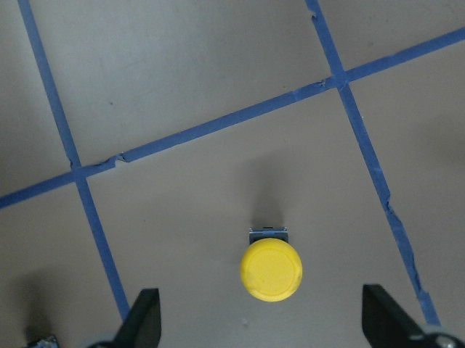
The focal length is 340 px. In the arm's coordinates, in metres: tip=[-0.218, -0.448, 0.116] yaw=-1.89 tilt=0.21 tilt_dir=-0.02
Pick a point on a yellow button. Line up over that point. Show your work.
Yellow button: pixel (270, 264)
Where the gripper would land: (258, 267)
Gap right in the picture ≈ 0.008 m
Gap up in the picture ≈ 0.002 m
Picture right, in the arm's axes = (cos(yaw), sin(yaw)) = (cos(-1.89), sin(-1.89)) = (-0.314, -0.949)
Picture up, in the arm's axes = (-sin(yaw), cos(yaw)) = (0.949, -0.314)
Move = gap right × picture right + gap up × picture up = 0.008 × (-0.314, -0.949) + 0.002 × (0.949, -0.314) = (-0.001, -0.008) m
New position = tip + move = (-0.218, -0.448) + (-0.001, -0.008) = (-0.219, -0.456) m
Length of the move = √((-0.001)² + (-0.008)²) = 0.008 m
Already lined up (within 0.02 m)? 0.008 < 0.02, so yes
